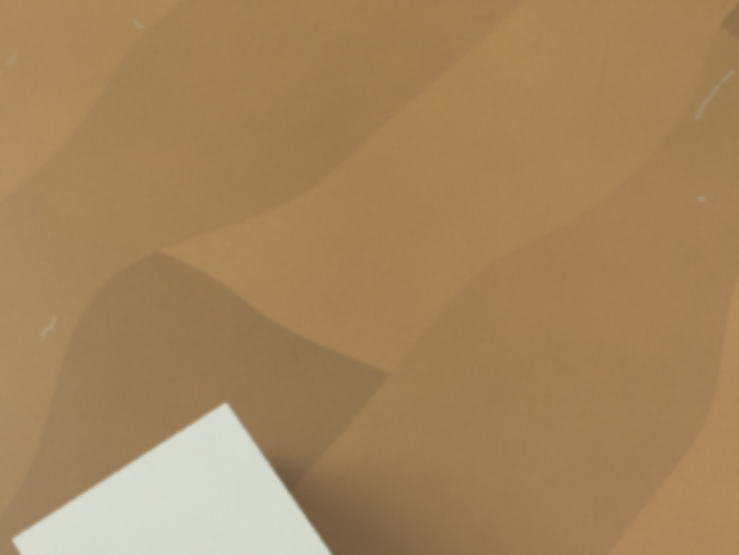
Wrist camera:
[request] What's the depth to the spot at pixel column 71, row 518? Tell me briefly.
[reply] The spot at pixel column 71, row 518 sits about 0.17 m away.
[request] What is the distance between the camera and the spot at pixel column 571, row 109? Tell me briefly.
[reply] The camera is 0.23 m from the spot at pixel column 571, row 109.
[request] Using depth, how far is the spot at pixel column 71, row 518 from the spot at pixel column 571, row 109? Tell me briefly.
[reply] Estimated: 0.12 m.
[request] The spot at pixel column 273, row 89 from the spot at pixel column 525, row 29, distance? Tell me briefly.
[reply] 0.05 m or so.
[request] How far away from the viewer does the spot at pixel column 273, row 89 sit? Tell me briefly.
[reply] Roughly 0.23 m from the viewpoint.
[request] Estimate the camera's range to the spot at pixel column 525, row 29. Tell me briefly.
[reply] The camera is 0.23 m from the spot at pixel column 525, row 29.
